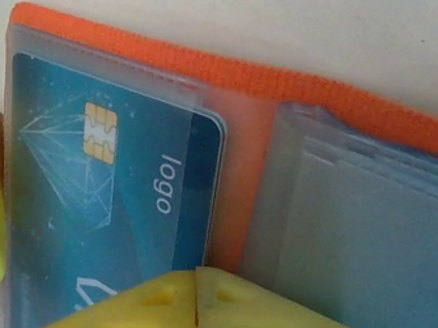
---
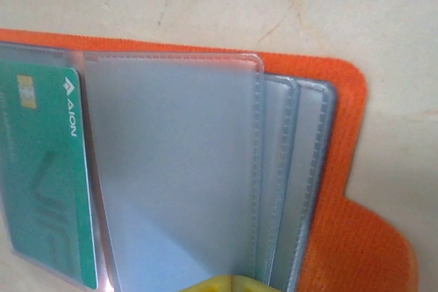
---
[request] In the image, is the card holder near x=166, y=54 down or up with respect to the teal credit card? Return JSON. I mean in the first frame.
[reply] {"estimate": "up"}
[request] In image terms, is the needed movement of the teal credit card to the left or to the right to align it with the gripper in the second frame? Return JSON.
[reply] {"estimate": "right"}
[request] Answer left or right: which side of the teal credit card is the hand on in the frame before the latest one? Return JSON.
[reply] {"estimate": "right"}
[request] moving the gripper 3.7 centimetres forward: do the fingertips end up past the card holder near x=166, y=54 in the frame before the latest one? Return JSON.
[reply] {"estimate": true}
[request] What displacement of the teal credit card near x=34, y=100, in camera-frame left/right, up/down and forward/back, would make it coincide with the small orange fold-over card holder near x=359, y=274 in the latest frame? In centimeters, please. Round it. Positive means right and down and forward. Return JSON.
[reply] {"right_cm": 11, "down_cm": 5, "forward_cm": -3}
